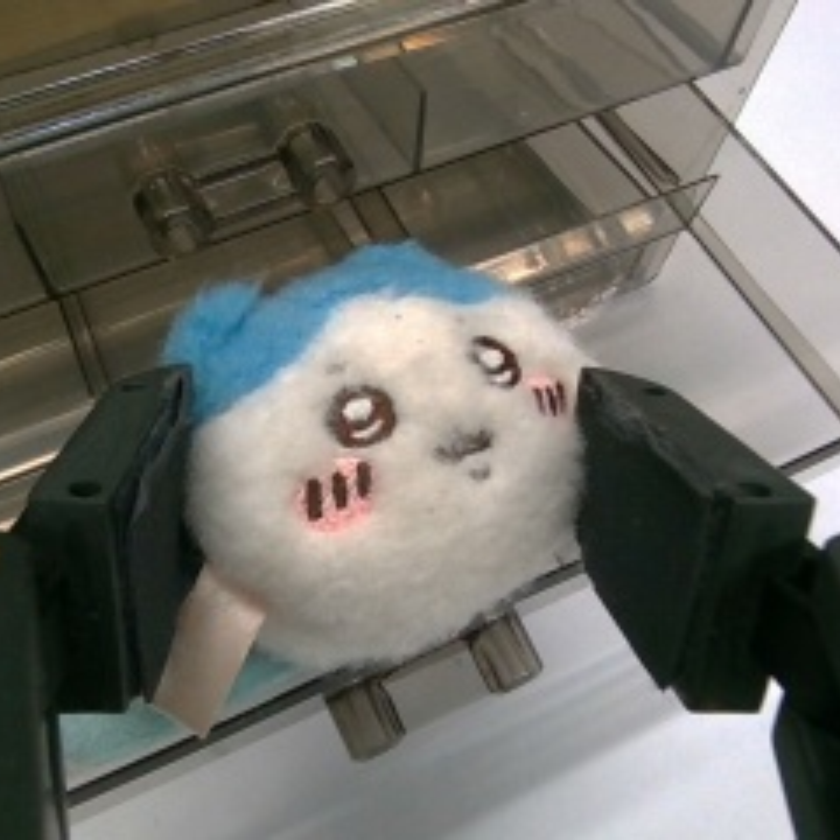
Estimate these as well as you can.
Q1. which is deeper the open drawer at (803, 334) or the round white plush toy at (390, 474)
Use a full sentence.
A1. Of the open drawer at (803, 334) and the round white plush toy at (390, 474), the one farther from the camera is the open drawer.

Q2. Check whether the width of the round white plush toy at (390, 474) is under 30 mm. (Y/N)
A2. N

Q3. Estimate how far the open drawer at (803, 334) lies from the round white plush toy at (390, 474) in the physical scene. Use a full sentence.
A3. Taking depth into account, the round white plush toy at (390, 474) and the open drawer at (803, 334) are 12.7 cm apart.

